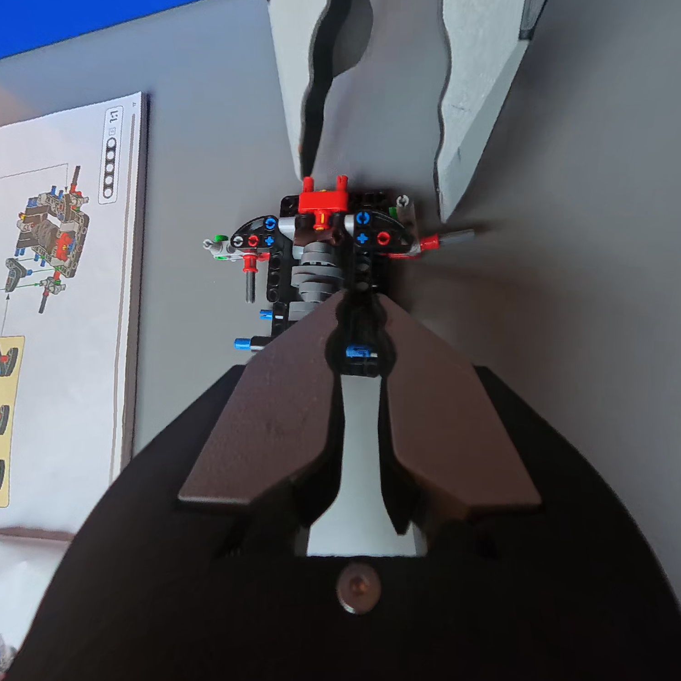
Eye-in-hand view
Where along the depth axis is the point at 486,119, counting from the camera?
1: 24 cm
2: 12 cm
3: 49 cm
2
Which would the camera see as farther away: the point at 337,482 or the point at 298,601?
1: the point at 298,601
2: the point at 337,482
2
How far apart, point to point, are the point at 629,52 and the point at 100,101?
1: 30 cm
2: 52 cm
1
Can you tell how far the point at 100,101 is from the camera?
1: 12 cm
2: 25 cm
2
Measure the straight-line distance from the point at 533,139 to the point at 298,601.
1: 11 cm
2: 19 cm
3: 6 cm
2
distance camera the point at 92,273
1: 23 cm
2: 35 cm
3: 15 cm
1
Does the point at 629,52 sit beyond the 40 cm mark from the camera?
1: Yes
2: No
2
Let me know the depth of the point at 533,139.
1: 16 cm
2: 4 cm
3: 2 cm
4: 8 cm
1
